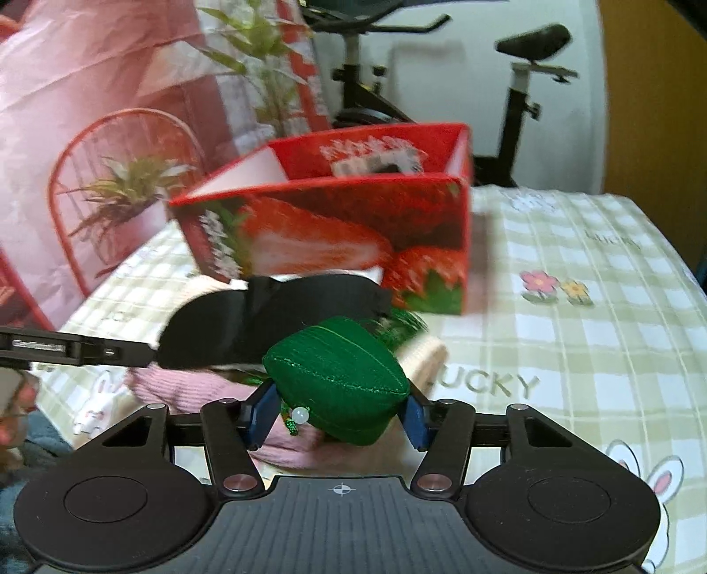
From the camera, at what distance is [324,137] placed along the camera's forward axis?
1.427ft

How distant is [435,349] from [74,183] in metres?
0.741

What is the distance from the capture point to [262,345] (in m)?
0.244

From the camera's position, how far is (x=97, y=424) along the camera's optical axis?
26.2 centimetres

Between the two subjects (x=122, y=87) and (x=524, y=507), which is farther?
(x=122, y=87)

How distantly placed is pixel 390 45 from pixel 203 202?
1269mm

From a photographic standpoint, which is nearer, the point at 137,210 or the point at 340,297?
the point at 340,297

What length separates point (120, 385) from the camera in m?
0.303

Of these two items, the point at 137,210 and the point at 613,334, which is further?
the point at 137,210

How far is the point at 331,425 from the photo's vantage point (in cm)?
12.8

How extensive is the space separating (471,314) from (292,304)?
157 mm

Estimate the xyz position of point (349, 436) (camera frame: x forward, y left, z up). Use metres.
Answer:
(0.128, -0.005, -0.052)

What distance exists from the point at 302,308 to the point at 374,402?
146 mm

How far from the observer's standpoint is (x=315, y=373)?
0.127 metres

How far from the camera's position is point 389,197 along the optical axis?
231mm

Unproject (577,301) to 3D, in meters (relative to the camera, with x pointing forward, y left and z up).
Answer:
(0.256, -0.230, 0.007)

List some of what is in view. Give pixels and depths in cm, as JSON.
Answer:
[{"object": "green stuffed pouch", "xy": [340, 371], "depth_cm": 12.6}, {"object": "mask", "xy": [265, 322], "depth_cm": 25.9}, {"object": "box", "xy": [332, 234], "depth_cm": 27.3}]

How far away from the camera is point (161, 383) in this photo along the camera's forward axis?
0.841 ft
